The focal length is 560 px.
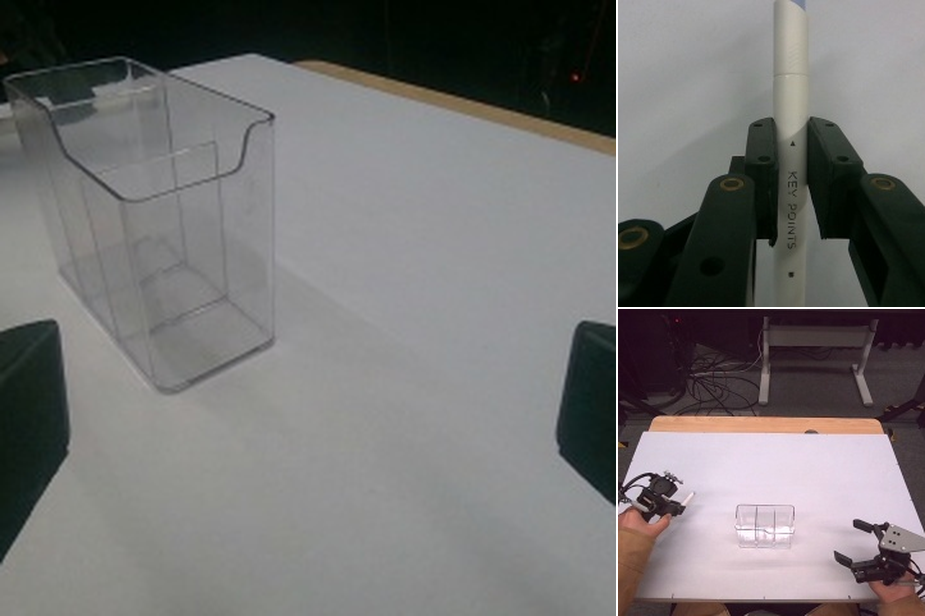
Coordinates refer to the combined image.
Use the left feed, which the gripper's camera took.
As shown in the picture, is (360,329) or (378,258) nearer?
(360,329)

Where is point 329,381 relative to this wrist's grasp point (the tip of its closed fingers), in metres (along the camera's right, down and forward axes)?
(0.011, 0.024, 0.123)

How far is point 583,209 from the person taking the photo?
37.3cm

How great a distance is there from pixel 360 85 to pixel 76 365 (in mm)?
478

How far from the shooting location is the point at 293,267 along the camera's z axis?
0.306 m

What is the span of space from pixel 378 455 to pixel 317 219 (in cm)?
18.3

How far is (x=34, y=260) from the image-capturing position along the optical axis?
305 millimetres

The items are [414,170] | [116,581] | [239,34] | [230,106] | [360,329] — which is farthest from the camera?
[239,34]

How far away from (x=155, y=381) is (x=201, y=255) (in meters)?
0.058

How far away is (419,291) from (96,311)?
0.161 m

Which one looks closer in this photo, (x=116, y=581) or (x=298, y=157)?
(x=116, y=581)

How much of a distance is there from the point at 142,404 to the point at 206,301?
0.164ft

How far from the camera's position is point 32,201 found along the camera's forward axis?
14.35 inches

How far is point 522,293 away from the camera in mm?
293

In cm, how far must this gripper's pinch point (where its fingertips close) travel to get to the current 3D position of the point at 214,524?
9.5

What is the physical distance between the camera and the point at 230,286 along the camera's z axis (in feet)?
0.709

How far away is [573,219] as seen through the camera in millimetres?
362

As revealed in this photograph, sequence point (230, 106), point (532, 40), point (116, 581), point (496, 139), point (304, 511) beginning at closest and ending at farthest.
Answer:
point (116, 581) → point (304, 511) → point (230, 106) → point (496, 139) → point (532, 40)

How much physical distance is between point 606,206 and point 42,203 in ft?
1.113

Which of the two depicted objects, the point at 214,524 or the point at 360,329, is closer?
the point at 214,524

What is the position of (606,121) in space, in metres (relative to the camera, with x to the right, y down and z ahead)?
(1.027, -0.645, 2.035)

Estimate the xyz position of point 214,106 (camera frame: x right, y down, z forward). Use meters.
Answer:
(-0.037, -0.080, 0.218)

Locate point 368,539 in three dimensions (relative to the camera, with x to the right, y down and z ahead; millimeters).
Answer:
(18, 73, 178)

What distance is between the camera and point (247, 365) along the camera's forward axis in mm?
241

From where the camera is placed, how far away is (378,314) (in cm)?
27.5

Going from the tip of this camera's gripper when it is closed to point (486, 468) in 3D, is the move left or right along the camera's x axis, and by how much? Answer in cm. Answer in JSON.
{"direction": "right", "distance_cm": 6.5}

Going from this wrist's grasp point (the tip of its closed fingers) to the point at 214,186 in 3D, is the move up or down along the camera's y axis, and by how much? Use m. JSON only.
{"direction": "up", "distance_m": 0.047}
